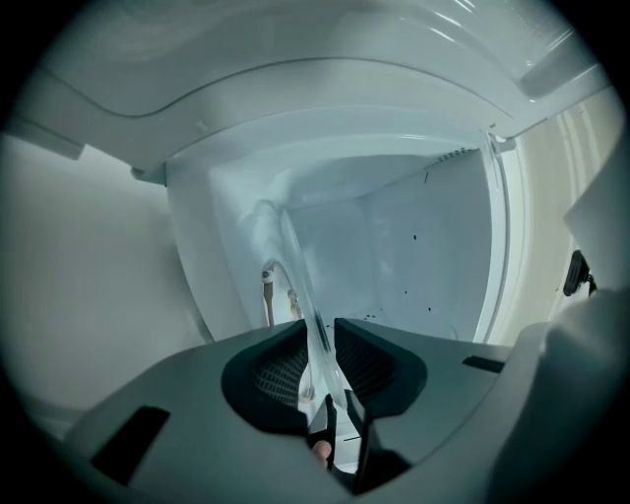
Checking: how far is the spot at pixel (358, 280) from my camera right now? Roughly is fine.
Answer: I'd say 297 mm.
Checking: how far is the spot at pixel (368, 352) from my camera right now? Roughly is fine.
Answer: I'd say 64 mm.
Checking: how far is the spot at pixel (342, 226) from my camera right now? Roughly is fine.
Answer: I'd say 286 mm.
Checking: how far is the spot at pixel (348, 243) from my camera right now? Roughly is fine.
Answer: I'd say 289 mm.
